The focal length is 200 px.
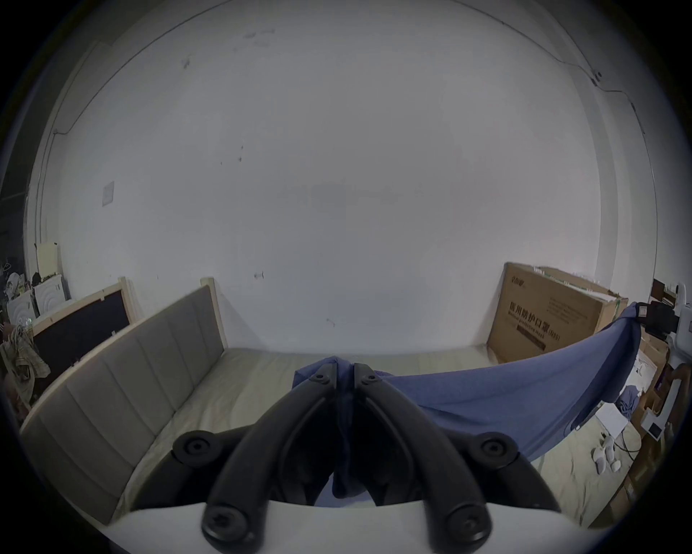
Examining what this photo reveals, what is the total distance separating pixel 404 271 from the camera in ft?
2.948

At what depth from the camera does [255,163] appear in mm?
766

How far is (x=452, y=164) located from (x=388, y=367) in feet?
3.234

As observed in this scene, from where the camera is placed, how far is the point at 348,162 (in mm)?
774

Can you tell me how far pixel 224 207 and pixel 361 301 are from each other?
0.784 meters

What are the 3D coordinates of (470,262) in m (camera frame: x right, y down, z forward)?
(0.609, -0.075, 0.890)

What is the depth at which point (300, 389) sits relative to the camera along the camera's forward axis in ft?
0.265

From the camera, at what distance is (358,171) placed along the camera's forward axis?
2.576 ft

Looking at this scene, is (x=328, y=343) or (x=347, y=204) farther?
(x=328, y=343)

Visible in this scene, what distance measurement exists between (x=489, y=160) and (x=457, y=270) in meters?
0.598

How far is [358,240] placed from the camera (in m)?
0.863

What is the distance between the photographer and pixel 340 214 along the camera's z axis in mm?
834

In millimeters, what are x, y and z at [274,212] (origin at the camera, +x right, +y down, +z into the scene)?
(-312, -285, 827)

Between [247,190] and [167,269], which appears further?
[167,269]

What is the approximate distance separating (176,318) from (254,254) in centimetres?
44.8

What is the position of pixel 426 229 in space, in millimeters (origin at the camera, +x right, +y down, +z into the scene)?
(356, -216, 850)

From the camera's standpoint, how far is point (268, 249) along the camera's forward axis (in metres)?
0.870

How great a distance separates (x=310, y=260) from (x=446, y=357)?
2.739 feet

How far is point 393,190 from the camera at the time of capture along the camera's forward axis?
806 mm

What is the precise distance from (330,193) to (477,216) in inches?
27.39
